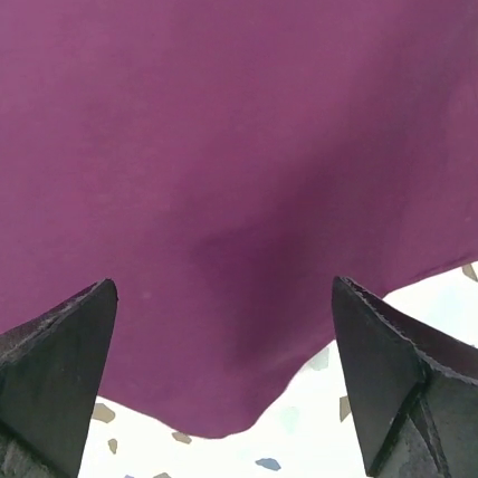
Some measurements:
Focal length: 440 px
**how far r the fingers from the purple cloth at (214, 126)
In centimetres, please. Roughly is fine.**
8 centimetres

